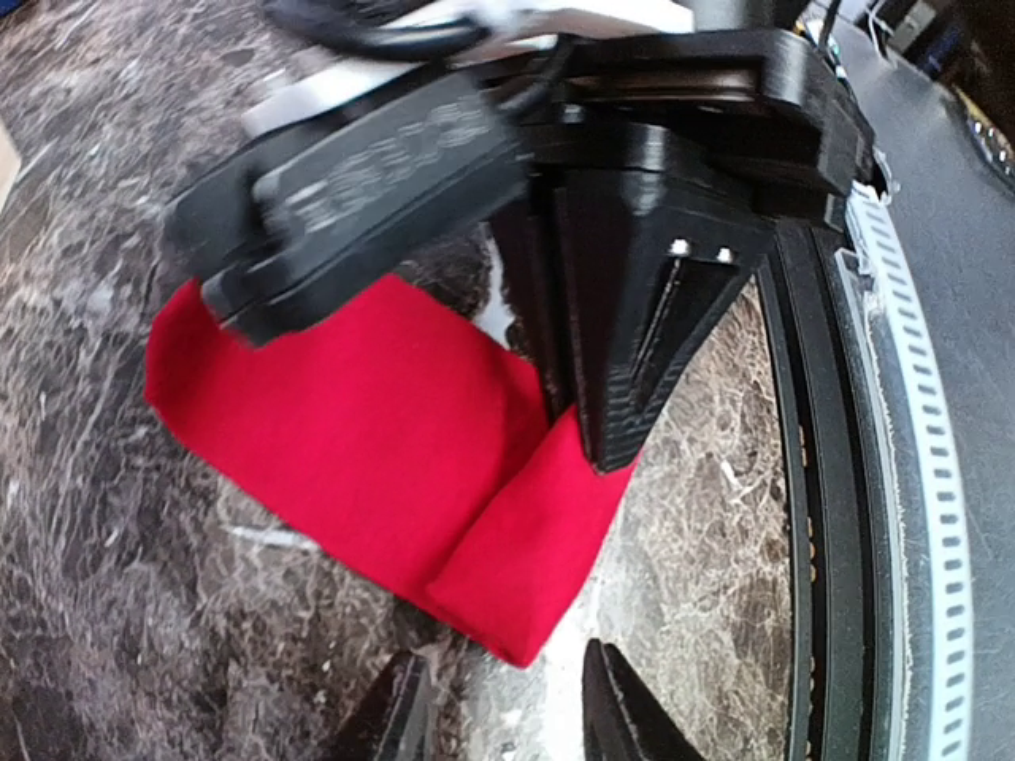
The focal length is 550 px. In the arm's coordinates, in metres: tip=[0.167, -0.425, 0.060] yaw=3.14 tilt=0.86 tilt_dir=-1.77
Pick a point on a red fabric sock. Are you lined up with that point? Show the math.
Red fabric sock: pixel (386, 428)
Spot straight below the gripper: (464, 650)
Offset right in the image ≈ -0.022 m
Offset up in the image ≈ 0.060 m
Image right, in the arm's axes = (cos(yaw), sin(yaw)) = (cos(3.14), sin(3.14)) = (-1.000, 0.002)
Image up, in the arm's axes = (-sin(yaw), cos(yaw)) = (-0.002, -1.000)
Move = offset right × image right + offset up × image up = -0.022 × (-1.000, 0.002) + 0.060 × (-0.002, -1.000) = (0.022, -0.060) m
New position = tip + move = (0.167, -0.425) + (0.022, -0.060) = (0.189, -0.485) m
Length of the move = √(0.022² + (-0.060)²) = 0.064 m
Lined up (within 0.02 m)? 0.064 ≥ 0.02, so no
